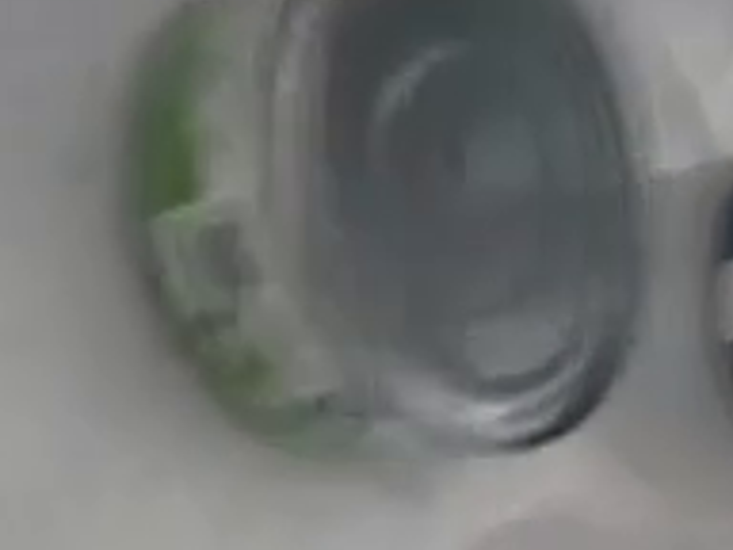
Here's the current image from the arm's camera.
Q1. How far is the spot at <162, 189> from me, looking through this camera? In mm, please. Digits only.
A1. 182

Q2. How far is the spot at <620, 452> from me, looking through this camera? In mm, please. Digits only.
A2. 261

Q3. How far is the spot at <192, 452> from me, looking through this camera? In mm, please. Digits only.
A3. 184

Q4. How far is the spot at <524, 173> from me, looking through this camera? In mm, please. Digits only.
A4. 212

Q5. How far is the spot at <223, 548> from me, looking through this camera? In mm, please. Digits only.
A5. 185

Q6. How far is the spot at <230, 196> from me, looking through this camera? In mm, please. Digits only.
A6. 173

